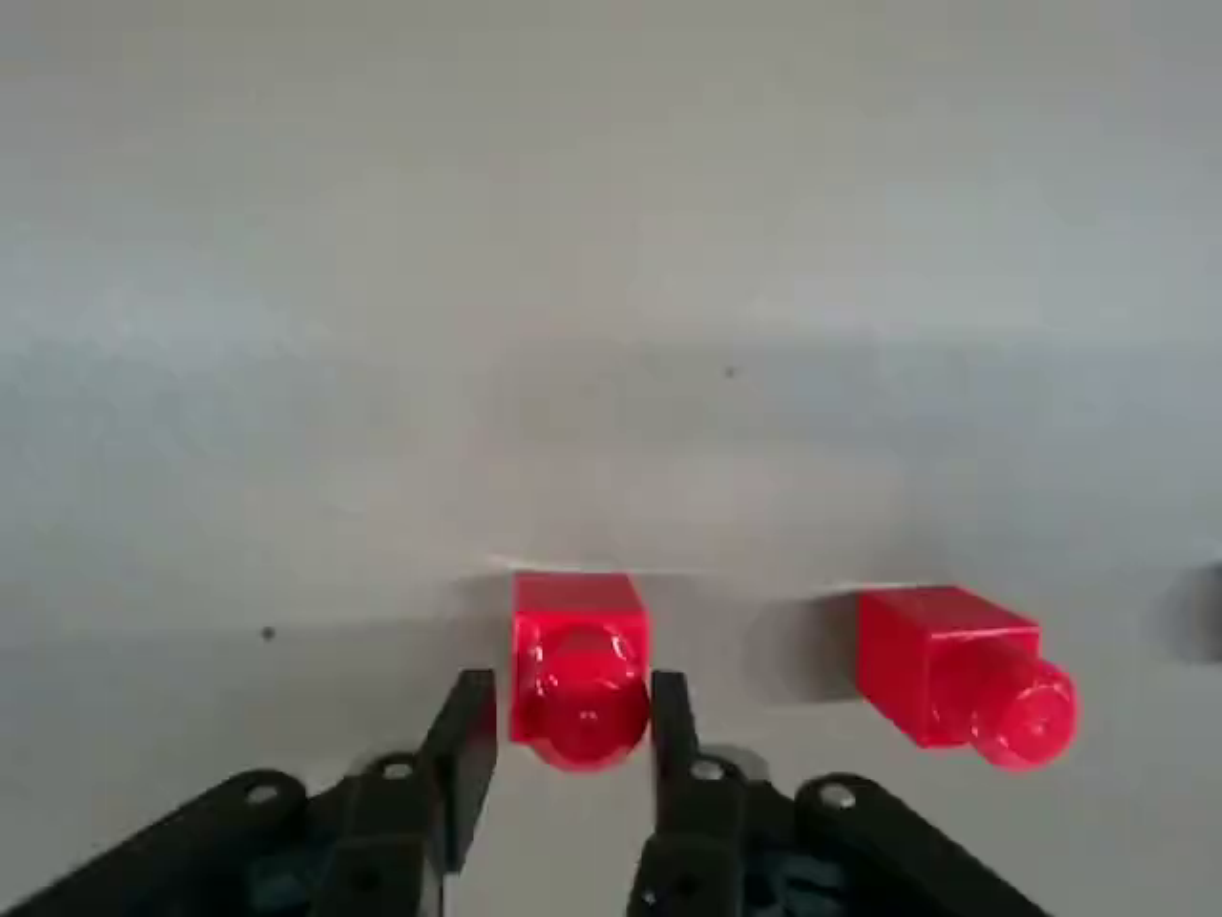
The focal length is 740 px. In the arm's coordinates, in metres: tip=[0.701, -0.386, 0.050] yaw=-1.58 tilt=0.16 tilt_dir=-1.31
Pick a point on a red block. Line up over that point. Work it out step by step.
Red block: at (951, 669)
Where the gripper would land: (575, 709)
Error right in the image ≈ 0.092 m
Error up in the image ≈ 0.000 m
Image right, in the arm's axes = (cos(yaw), sin(yaw)) = (cos(-1.58), sin(-1.58)) = (-0.009, -1.000)
Image up, in the arm's axes = (-sin(yaw), cos(yaw)) = (1.000, -0.009)
Move = error right × image right + error up × image up = 0.092 × (-0.009, -1.000) + 0.000 × (1.000, -0.009) = (-0.001, -0.092) m
New position = tip + move = (0.701, -0.386) + (-0.001, -0.092) = (0.700, -0.478) m
Length of the move = √((-0.001)² + (-0.092)²) = 0.092 m
Lined up before moving (within 0.02 m)? 0.092 ≥ 0.02, so no
